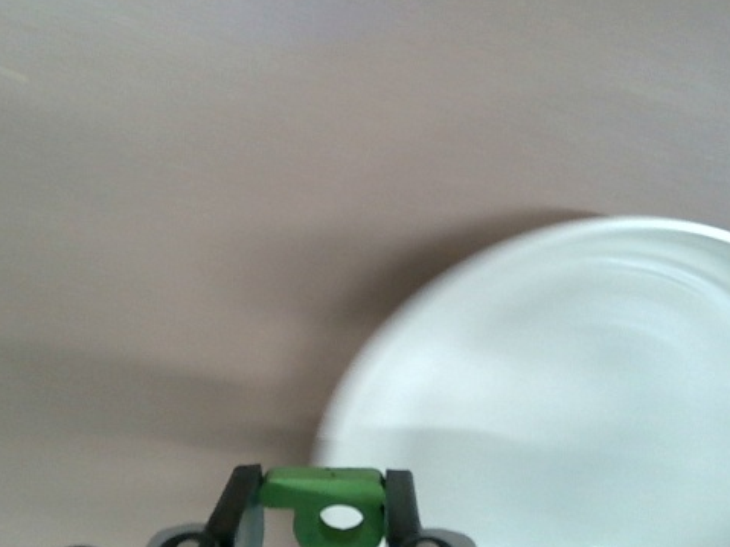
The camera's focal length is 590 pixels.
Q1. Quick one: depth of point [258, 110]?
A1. Point [258, 110] sits about 18.8 cm away.

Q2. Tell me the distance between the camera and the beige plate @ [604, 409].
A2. Close to 21.5 cm.

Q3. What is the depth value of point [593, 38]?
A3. About 18.8 cm from the camera.

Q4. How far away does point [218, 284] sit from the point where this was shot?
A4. Maybe 20.0 cm.

